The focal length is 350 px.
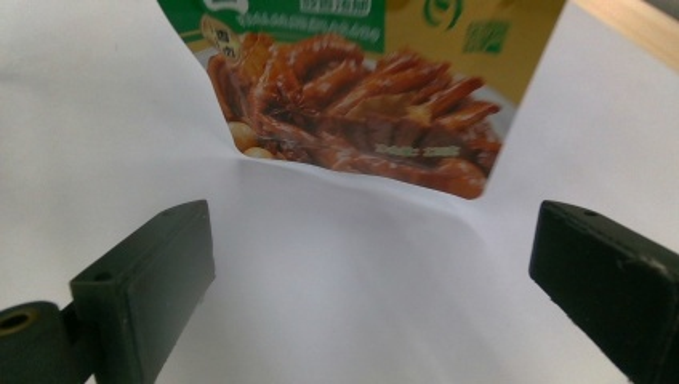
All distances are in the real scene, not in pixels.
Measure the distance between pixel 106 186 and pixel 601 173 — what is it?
33.0 cm

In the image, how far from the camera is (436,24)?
126 mm

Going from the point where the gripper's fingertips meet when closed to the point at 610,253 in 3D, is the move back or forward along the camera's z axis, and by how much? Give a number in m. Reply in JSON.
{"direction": "back", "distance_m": 0.043}

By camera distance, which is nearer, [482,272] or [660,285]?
[660,285]

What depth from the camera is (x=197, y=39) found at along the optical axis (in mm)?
164

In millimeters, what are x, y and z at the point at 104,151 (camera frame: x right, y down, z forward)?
(-169, -29, 250)

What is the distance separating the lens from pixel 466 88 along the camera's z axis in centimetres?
14.6

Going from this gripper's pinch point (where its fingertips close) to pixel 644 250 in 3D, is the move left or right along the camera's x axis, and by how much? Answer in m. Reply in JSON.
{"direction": "right", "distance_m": 0.049}

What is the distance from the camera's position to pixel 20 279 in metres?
0.206

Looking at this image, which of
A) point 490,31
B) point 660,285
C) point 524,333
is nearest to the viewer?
point 660,285

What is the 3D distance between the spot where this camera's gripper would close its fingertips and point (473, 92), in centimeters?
7.6

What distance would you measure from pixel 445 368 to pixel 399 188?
106 mm

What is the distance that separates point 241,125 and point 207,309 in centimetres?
10.9

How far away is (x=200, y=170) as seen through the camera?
238mm

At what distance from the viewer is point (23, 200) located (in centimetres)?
23.3

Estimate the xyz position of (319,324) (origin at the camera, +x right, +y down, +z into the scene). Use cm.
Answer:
(-1.0, 7.1, 18.5)

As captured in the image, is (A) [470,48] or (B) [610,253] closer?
(B) [610,253]

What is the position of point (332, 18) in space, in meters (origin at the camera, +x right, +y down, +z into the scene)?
(-0.003, -0.068, 0.136)

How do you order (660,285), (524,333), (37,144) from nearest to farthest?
1. (660,285)
2. (524,333)
3. (37,144)

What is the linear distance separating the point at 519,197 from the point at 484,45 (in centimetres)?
12.3

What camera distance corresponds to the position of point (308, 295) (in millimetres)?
193

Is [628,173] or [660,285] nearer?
[660,285]

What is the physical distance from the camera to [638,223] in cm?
20.8

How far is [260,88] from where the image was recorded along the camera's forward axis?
181 millimetres

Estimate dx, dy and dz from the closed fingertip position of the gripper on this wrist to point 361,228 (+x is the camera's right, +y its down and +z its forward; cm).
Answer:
(0.5, 1.6, 9.9)

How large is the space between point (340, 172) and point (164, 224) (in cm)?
16.0

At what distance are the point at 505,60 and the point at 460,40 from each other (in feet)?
0.062
